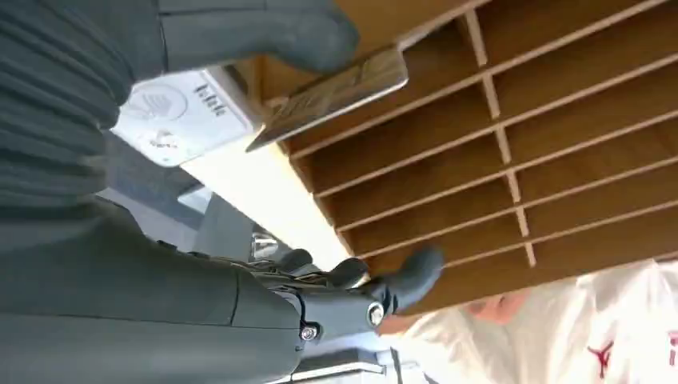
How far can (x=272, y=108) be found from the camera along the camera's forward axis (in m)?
0.160

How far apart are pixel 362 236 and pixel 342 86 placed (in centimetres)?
10.9

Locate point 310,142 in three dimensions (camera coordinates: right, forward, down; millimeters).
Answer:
(-14, 169, -26)

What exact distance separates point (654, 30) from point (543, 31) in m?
0.048

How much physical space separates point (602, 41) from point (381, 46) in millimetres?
99

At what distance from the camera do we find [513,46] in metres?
0.141

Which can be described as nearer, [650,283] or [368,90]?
[368,90]

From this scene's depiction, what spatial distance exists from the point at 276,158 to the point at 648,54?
0.791 feet

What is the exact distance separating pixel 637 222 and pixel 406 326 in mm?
466

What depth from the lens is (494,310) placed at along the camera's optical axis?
1.276 feet

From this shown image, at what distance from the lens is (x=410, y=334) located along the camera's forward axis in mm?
620

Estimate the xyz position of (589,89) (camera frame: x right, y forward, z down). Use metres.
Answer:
(0.103, 0.142, -0.044)

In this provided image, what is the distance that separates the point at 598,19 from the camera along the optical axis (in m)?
0.129

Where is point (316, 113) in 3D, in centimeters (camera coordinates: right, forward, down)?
(-0.8, 11.2, -2.6)

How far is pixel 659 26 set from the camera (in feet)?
0.464

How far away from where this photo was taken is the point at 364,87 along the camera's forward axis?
11.3cm

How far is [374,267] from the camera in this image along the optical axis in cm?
22.3

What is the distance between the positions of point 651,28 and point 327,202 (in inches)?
6.45

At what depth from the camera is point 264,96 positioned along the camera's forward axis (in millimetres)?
160
